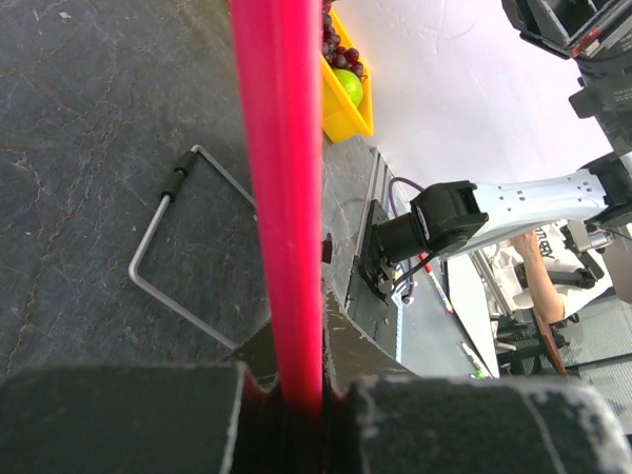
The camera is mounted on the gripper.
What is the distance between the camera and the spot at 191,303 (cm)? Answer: 27.0
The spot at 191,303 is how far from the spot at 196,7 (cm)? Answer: 33.0
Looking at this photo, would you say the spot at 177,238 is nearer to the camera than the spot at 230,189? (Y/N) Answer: Y
